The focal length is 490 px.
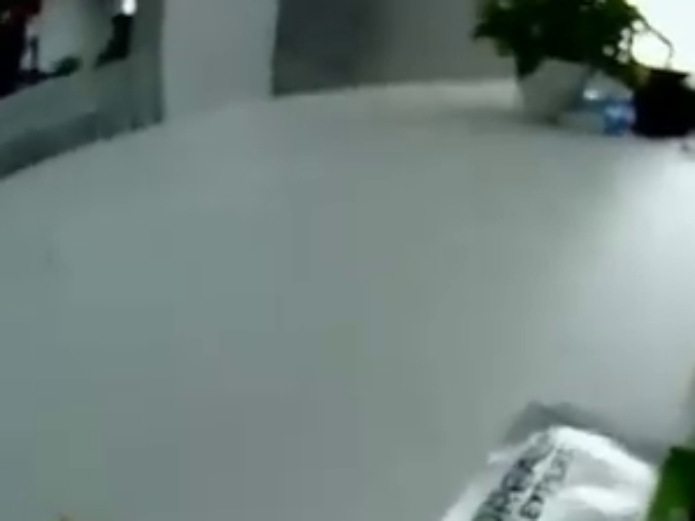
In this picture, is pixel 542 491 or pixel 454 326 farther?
pixel 454 326

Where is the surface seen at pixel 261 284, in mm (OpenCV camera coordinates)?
(-56, 14, 316)

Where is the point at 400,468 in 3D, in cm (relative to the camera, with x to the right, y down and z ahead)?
(1.7, 7.8, 17.6)

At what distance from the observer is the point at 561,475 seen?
16.0cm

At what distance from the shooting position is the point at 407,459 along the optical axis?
180 mm

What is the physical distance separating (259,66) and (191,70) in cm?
43.9

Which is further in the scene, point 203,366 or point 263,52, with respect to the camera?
point 263,52

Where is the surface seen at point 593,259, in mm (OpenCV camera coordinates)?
(179, -4, 329)

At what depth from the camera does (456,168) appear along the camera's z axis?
542mm

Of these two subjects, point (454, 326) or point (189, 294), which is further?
point (189, 294)

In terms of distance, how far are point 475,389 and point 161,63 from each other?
8.605 feet

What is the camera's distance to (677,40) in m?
1.647

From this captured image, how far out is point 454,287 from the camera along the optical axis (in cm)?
29.8

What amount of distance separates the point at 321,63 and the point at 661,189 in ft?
9.457

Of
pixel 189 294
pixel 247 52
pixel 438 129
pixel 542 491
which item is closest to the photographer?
pixel 542 491

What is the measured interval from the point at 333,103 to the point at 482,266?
785mm

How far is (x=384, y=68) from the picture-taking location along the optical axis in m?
2.778

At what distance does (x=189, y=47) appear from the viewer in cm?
237.9

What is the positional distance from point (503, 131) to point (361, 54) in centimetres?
233.9

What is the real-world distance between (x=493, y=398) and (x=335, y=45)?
309.4 cm

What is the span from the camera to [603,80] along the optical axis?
0.824 metres

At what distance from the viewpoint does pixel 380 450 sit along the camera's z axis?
18.6 centimetres

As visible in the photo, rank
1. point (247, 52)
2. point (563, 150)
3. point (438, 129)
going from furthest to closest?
point (247, 52) → point (438, 129) → point (563, 150)
